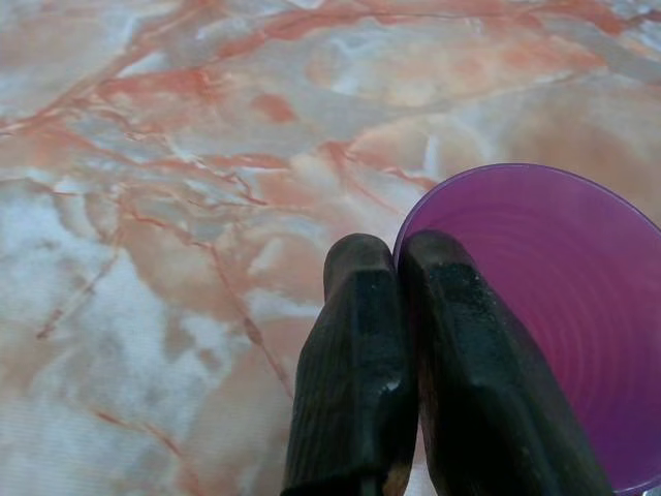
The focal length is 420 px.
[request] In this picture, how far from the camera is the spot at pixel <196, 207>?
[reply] 18.8cm
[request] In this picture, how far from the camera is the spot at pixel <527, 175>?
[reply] 11.7cm
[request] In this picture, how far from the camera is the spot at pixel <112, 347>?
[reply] 15.4cm
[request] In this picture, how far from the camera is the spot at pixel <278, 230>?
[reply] 18.6cm
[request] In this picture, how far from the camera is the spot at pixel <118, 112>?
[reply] 20.8cm
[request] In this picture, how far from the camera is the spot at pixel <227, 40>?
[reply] 25.2cm
